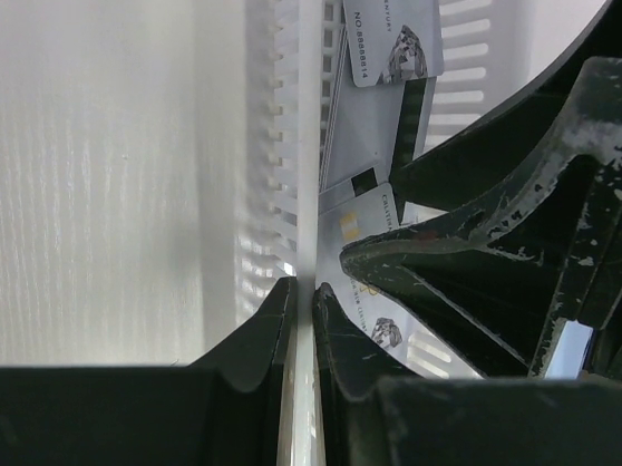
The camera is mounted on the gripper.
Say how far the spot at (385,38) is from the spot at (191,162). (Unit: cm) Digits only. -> 9.7
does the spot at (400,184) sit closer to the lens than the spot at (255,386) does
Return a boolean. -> false
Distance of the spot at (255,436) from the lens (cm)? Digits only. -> 6.3
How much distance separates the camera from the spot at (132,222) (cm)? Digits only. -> 15.2
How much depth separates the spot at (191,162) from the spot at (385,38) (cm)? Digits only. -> 2.5
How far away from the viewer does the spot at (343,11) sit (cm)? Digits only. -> 17.0
